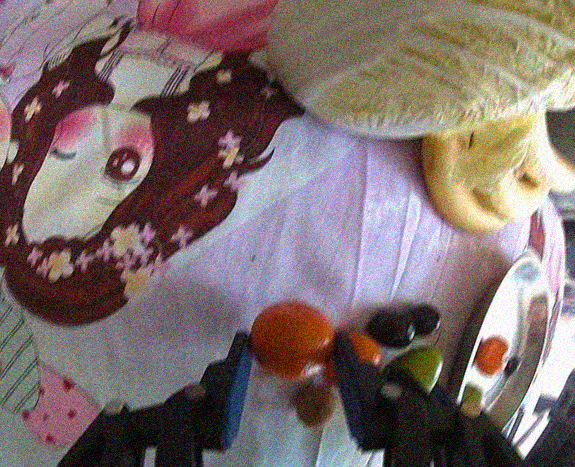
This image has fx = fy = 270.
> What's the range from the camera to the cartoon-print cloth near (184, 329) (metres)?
Around 0.161 meters.
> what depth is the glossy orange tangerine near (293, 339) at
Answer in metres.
I'd say 0.109 meters.
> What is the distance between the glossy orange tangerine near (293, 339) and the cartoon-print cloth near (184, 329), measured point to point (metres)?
Best guess: 0.089 meters.
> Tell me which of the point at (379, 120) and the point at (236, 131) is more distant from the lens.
The point at (236, 131) is deeper.
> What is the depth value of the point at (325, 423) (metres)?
I'd estimate 0.165 meters.
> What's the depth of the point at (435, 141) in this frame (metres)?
The depth is 0.199 meters.
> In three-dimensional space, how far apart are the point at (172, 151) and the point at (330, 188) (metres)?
Around 0.119 meters.
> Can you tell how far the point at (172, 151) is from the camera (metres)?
It's roughly 0.168 meters from the lens.
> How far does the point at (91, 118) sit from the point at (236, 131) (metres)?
About 0.110 meters.
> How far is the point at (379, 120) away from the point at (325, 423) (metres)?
My estimate is 0.216 meters.
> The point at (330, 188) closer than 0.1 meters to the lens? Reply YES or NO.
NO
